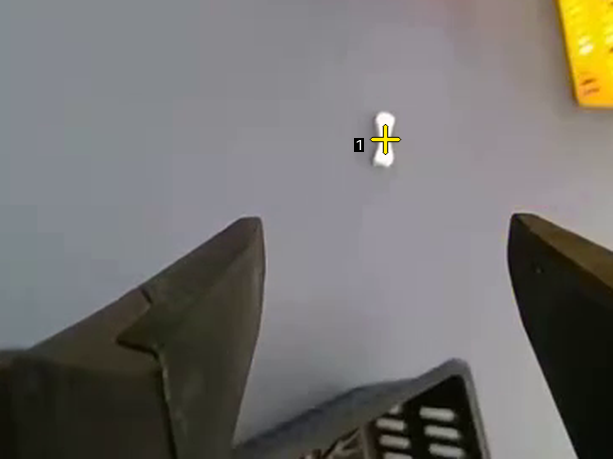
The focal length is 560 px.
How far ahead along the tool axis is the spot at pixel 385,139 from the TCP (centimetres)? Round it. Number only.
15
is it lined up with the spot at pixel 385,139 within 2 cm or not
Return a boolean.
false
